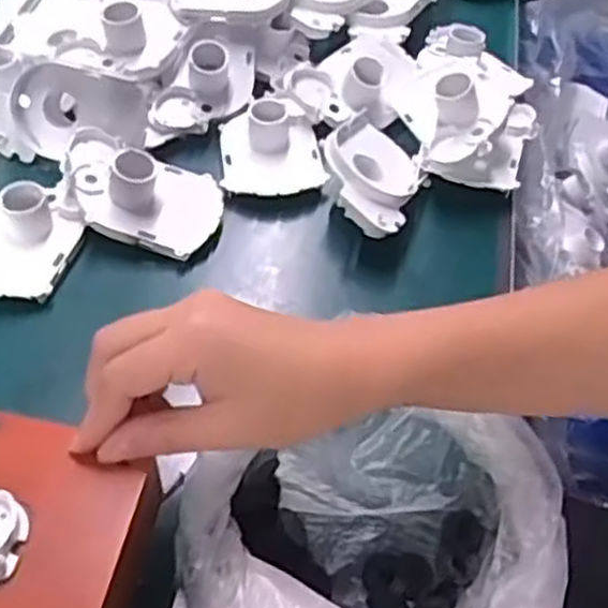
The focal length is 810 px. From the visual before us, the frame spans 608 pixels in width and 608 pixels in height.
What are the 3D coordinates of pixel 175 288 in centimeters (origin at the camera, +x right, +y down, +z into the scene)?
(-7.9, -0.9, 49.9)

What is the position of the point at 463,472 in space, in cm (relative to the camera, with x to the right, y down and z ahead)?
(8.0, 8.4, 40.9)

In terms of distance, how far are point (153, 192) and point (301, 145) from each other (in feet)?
0.37

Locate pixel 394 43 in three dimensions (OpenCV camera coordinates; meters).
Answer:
(0.067, -0.193, 0.598)

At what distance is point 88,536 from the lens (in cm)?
32.3

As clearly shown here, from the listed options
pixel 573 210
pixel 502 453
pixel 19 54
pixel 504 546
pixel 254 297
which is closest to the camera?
pixel 504 546

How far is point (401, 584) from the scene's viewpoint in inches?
14.95

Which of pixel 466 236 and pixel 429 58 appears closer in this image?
pixel 466 236

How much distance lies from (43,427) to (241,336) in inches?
3.87

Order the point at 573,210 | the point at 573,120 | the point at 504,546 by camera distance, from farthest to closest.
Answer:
the point at 573,120, the point at 573,210, the point at 504,546

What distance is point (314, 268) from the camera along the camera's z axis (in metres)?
0.51

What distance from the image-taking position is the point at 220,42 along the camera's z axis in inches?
22.21

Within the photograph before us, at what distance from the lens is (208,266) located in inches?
19.81

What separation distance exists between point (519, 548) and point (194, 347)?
181 millimetres

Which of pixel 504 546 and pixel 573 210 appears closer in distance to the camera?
pixel 504 546

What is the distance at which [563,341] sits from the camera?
36.5cm

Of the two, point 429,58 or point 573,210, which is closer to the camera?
point 429,58

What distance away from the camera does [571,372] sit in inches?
14.42

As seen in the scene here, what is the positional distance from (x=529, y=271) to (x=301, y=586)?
0.40 meters

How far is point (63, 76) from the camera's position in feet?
1.68

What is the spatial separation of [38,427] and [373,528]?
0.17 m

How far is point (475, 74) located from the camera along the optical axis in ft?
1.82

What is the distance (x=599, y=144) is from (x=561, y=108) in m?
0.06
